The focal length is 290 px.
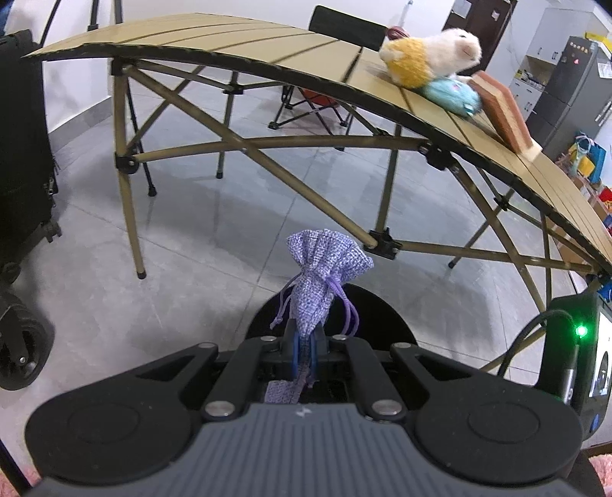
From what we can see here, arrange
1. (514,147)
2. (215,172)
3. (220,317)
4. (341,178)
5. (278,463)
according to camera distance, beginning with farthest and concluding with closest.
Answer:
1. (341,178)
2. (215,172)
3. (220,317)
4. (514,147)
5. (278,463)

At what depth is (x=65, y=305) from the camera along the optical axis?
1.521ft

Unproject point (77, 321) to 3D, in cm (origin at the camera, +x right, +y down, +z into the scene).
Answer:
(-48.5, 13.9, 45.5)

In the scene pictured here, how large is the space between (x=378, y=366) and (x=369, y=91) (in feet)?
0.689

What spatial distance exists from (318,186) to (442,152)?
2.403ft

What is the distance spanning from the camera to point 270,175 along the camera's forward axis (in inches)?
36.82

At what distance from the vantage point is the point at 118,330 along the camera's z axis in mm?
481

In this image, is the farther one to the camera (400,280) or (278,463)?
(400,280)

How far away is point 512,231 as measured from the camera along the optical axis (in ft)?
4.188

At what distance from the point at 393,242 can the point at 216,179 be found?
0.664 m

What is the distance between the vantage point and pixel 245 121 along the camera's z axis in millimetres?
1154

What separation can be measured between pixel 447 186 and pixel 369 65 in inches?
46.36

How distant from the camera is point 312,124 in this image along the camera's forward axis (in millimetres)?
1309

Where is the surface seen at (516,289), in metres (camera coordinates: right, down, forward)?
(0.887, 0.138, 0.950)

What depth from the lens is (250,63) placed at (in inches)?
7.49

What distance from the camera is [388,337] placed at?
1.208 ft

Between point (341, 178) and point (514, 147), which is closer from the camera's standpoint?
point (514, 147)

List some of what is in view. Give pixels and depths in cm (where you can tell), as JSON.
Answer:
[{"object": "wooden block", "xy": [505, 111], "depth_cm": 23.9}, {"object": "purple woven drawstring pouch", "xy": [325, 264], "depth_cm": 15.2}, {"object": "round black bin", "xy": [379, 317], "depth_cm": 36.9}, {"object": "tan folding table", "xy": [268, 42]}, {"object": "camp chair", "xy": [318, 103]}, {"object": "black wheeled case", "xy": [23, 153]}]
